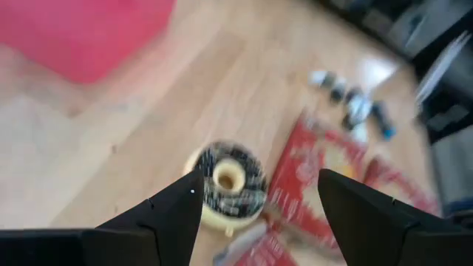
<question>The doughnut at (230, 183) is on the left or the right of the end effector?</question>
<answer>From the hand's current position, the doughnut at (230, 183) is to the left.</answer>
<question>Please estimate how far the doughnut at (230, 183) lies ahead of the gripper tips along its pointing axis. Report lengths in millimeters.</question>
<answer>Only counting the approach direction, the doughnut at (230, 183) is forward of the fingertip plane by 98mm.</answer>
